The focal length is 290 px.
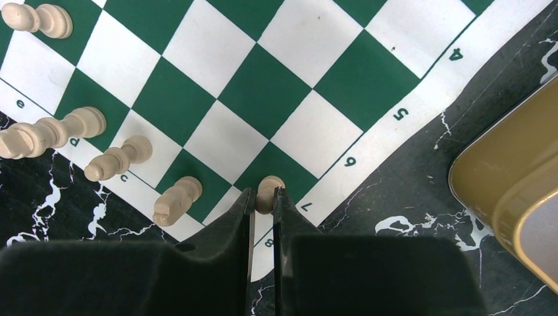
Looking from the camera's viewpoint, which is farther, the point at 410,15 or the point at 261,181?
the point at 261,181

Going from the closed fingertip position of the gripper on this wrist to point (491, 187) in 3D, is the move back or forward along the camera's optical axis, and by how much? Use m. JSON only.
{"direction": "back", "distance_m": 0.028}

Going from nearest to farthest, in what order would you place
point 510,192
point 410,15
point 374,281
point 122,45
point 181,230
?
point 374,281
point 510,192
point 410,15
point 122,45
point 181,230

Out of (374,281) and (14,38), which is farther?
(14,38)

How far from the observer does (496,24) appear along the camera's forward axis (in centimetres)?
12.9

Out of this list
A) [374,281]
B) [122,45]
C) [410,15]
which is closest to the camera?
[374,281]

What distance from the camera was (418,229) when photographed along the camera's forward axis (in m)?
0.17

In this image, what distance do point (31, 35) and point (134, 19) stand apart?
63 millimetres

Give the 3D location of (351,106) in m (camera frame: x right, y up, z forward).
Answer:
(0.038, 0.028, 0.150)

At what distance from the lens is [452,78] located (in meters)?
0.14

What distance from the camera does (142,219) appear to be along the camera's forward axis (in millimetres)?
193

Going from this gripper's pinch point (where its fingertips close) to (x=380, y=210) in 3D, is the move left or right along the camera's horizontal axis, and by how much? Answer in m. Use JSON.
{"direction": "right", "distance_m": 0.068}

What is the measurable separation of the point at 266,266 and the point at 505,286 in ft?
0.50

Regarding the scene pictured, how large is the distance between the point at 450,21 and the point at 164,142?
0.16m

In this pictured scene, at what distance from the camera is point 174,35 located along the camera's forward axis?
147 mm

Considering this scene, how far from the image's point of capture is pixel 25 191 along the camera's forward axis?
19.7cm

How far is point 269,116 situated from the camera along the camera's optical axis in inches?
6.17

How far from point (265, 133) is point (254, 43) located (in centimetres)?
4.8

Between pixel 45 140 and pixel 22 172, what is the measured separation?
0.09m

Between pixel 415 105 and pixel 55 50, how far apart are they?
0.649 ft

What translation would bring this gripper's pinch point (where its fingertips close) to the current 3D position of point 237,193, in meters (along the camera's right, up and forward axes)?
(-0.018, -0.003, 0.027)

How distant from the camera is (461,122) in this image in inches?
5.80

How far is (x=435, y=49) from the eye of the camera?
0.14 metres

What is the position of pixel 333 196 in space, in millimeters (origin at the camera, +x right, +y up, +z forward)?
(32, -21, 169)

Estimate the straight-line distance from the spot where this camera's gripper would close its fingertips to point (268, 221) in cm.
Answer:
3.7

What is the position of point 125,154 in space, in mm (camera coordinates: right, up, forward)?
(-82, 4, 150)

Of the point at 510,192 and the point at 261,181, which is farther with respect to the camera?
the point at 261,181
